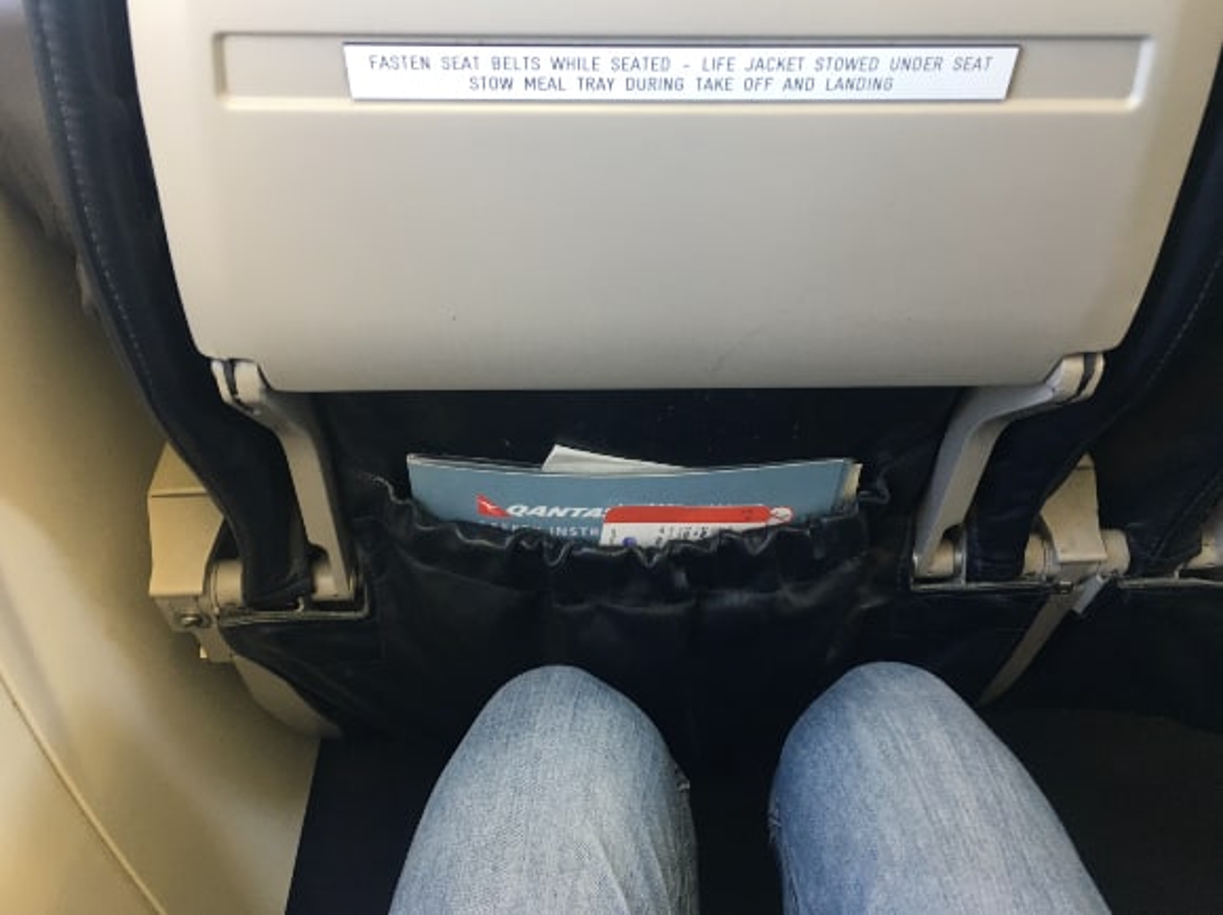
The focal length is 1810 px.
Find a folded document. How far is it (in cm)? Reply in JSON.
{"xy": [631, 498], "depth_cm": 88.4}
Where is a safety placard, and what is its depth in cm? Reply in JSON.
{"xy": [673, 70], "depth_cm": 69.2}
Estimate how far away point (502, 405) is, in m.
0.852
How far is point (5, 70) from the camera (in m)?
0.803
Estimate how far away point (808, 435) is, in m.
0.877
